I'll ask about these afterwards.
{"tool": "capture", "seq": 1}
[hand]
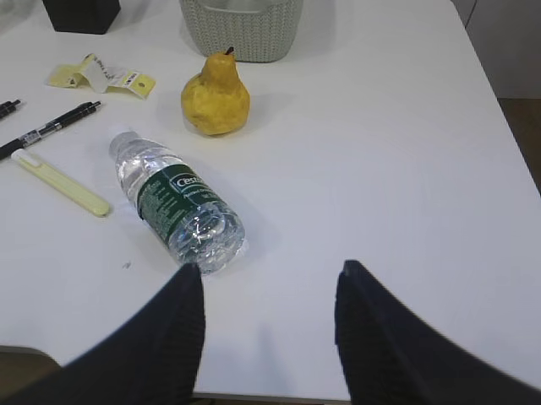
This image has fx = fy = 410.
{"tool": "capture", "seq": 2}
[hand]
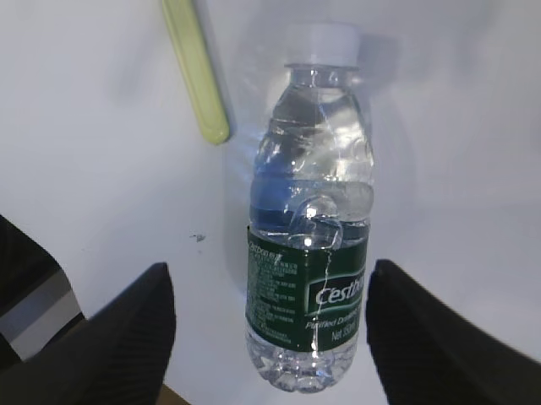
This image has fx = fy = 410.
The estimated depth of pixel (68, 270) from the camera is 0.255 m.
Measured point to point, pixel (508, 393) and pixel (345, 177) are 0.126 m apart.
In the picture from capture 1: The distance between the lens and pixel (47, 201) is 0.402 m.
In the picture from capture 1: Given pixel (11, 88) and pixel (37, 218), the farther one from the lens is pixel (11, 88).
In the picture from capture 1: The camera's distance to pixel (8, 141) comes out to 0.453 m.
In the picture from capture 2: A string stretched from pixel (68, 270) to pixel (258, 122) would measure 0.148 m.
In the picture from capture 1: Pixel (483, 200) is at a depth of 0.404 m.
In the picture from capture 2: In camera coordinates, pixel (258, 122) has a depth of 0.224 m.
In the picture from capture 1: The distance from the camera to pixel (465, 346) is 0.319 m.
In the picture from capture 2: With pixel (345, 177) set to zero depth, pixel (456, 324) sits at -0.098 m.
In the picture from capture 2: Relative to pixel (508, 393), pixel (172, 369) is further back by 0.218 m.
